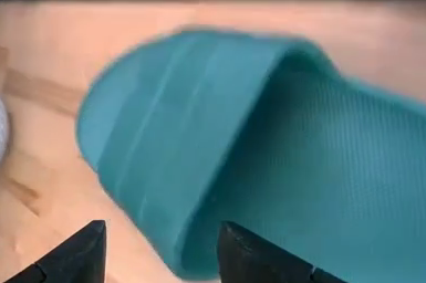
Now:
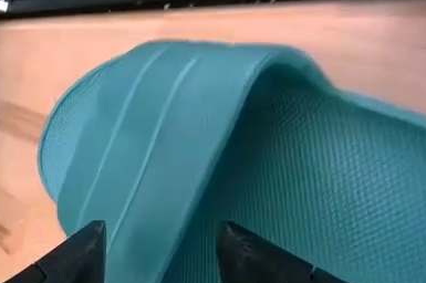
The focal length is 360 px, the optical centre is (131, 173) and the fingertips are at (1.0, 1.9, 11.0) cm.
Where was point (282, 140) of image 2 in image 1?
[295, 115]
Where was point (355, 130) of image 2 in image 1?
[362, 114]
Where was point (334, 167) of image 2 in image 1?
[342, 145]
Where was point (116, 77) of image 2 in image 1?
[152, 61]
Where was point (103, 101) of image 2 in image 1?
[140, 81]
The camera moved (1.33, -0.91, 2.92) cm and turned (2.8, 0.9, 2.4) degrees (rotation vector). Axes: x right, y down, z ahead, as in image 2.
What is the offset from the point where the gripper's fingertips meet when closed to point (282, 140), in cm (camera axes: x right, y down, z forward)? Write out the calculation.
In image 1: (295, 115)
Lens distortion: small, but the point shifts too little to triangulate reliably
Depth ~ 12.7 cm
Right of the camera = (x - centre x) * depth / focal length = (282 - 131) * 12.7 / 360 = 5.3 cm
Down from the camera = (y - centre y) * depth / focal length = (140 - 173) * 12.7 / 360 = -1.2 cm
Offset = (right, down, depth) - fingertips = (5.3, -1.2, 12.7) - (1.0, 1.9, 11.0) = (4.3, -3.1, 1.7) cm
Is that point where the fingertips would close? no
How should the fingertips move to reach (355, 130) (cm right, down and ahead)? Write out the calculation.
In image 1: (362, 114)
Lens distortion: small
Without the rotation = (362, 114) rotated by (-2.8, -0.9, -2.4) degrees = (350, 123)
Shift in y = 123 - 130 = -7 px, too small to triangulate
Depth ~ 11.6 cm
Right of the camera = (x - centre x) * depth / focal length = (355 - 131) * 11.6 / 360 = 7.2 cm
Down from the camera = (y - centre y) * depth / focal length = (130 - 173) * 11.6 / 360 = -1.4 cm
Offset = (right, down, depth) - fingertips = (7.2, -1.4, 11.6) - (1.0, 1.9, 11.0) = (6.2, -3.3, 0.6) cm
Is that point where the fingertips would close? no
